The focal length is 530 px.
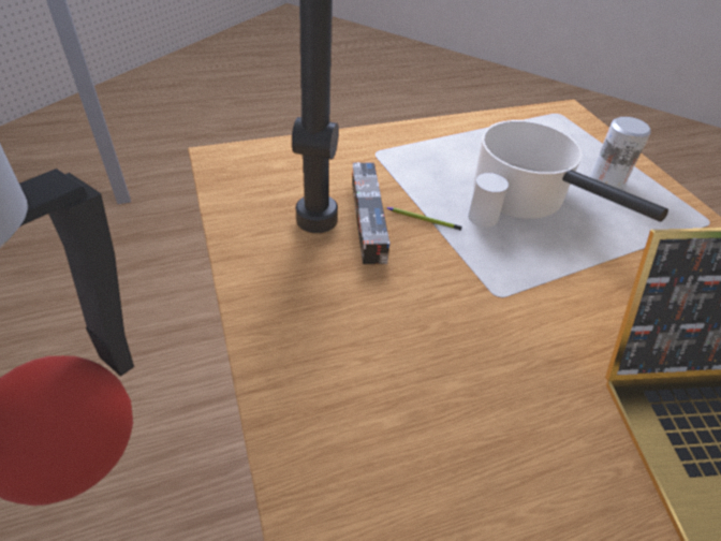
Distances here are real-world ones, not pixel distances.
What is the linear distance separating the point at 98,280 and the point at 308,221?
0.578 m

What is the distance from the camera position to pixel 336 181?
0.968 metres

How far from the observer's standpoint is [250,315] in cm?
73.6

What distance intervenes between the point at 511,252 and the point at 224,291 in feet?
1.476

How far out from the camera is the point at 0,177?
202mm

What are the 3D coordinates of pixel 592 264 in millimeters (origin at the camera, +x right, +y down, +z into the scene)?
(372, -10, 837)

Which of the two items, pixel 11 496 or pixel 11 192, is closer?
pixel 11 192

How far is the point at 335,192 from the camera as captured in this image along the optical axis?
94.4cm

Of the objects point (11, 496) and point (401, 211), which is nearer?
point (11, 496)

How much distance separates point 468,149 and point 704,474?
694 mm

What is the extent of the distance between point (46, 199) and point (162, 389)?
159.6cm

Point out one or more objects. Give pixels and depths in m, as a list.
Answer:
- cylinder (487, 200): 0.851 m
- can (620, 151): 0.922 m
- pen (425, 218): 0.890 m
- pot (544, 157): 0.989 m

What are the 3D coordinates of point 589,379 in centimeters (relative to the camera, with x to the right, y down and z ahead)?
(29.9, 14.2, 68.3)

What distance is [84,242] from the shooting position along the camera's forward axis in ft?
0.841

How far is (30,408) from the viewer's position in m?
0.269

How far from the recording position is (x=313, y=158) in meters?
0.775

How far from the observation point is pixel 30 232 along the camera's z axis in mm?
2193

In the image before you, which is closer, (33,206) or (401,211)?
(33,206)
